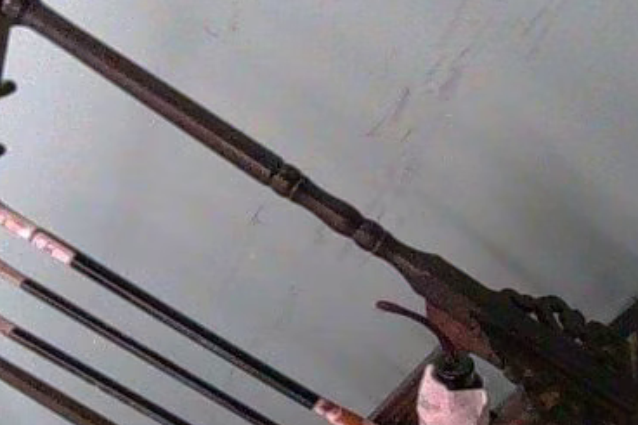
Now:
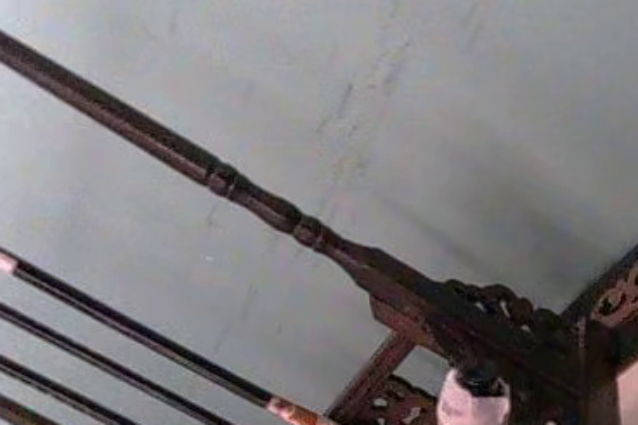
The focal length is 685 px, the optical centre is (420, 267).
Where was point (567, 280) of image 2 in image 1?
[615, 293]
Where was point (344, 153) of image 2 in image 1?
[396, 157]
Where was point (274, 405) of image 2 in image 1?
[320, 406]
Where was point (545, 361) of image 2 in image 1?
[598, 375]
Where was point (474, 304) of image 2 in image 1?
[528, 314]
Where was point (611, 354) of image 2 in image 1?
out of view
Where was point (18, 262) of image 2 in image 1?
[76, 254]
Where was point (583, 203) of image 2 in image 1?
[636, 217]
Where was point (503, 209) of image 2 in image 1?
[554, 219]
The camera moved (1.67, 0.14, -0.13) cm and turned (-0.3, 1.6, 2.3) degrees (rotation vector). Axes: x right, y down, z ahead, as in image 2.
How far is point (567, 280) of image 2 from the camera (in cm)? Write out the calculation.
Match in image 1: (615, 293)
Lens distortion: small
Without the rotation = (615, 293) rotated by (0.3, -1.6, -2.3) degrees = (595, 282)
Disparity in x = 595 - 567 = 28 px
Pixels from centre = 595 - 420 = 175 px
Depth = (focal length × move right - pixels from centre × move ahead) / disparity = (685 × 1.67 - 175 × (-0.13)) / 28 = (1143.95 - (-22.75)) / 28 = 1166.7 / 28 = 41.7 cm
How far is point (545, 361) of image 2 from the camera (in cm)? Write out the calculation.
Match in image 1: (598, 375)
Lens distortion: small
Without the rotation = (598, 375) rotated by (0.3, -1.6, -2.3) degrees = (582, 364)
Disparity in x = 582 - 545 = 37 px
Pixels from centre = 582 - 420 = 162 px
Depth = (focal length × move right - pixels from centre × move ahead) / disparity = (685 × 1.67 - 162 × (-0.13)) / 37 = (1143.95 - (-21.06)) / 37 = 1165.01 / 37 = 31.5 cm
